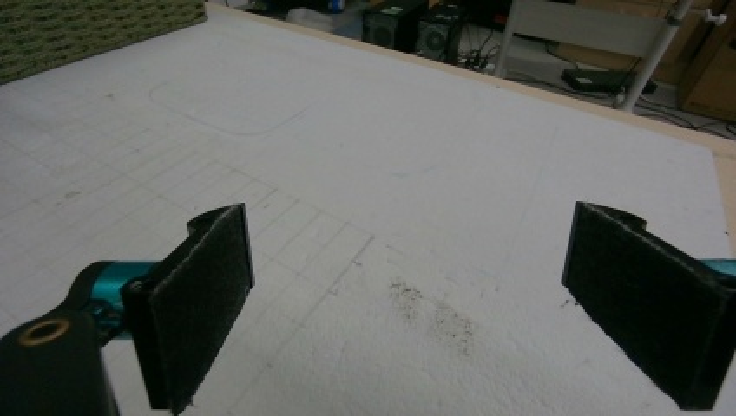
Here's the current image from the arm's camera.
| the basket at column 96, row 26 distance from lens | 401 mm. |
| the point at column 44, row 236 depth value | 218 mm. |
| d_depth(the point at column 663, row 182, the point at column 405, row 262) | 71 mm. |
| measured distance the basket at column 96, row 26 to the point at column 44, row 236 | 298 mm. |
